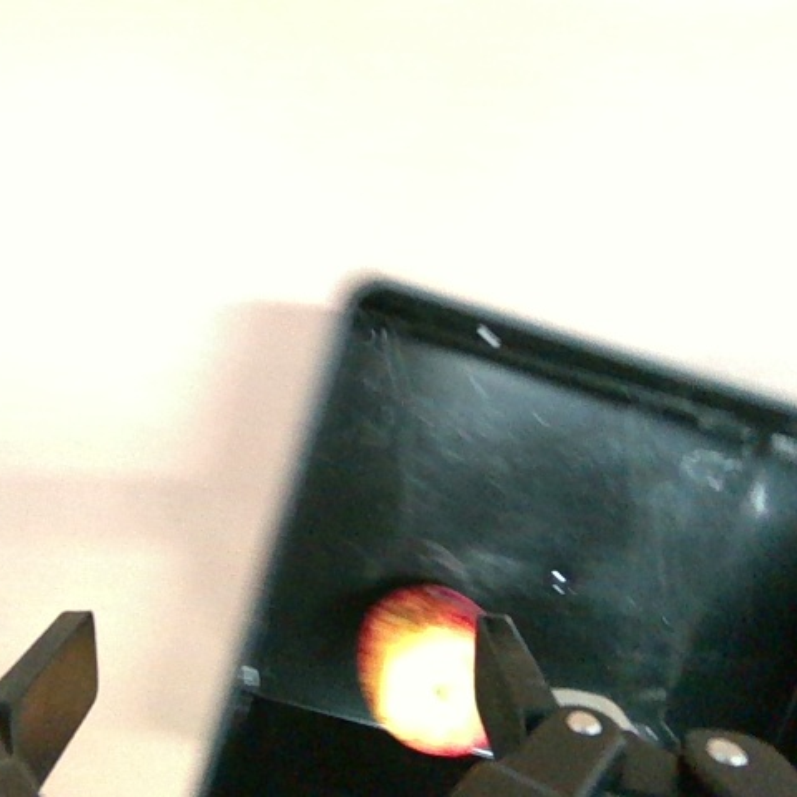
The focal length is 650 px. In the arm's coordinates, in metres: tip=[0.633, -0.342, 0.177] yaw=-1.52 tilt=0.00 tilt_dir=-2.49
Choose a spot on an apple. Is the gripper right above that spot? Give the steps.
Apple: at (417, 635)
Where the gripper would land: (305, 493)
Offset right in the picture ≈ 0.051 m
Offset up in the picture ≈ -0.056 m
Picture right, in the arm's axes = (cos(yaw), sin(yaw)) = (cos(-1.52), sin(-1.52)) = (0.051, -0.999)
Picture up, in the arm's axes = (-sin(yaw), cos(yaw)) = (0.999, 0.051)
Move = offset right × picture right + offset up × picture up = 0.051 × (0.051, -0.999) + (-0.056) × (0.999, 0.051) = (-0.053, -0.054) m
New position = tip + move = (0.633, -0.342) + (-0.053, -0.054) = (0.580, -0.396) m
Length of the move = √((-0.053)² + (-0.054)²) = 0.076 m
Lined up (within 0.02 m)? 0.076 ≥ 0.02, so no
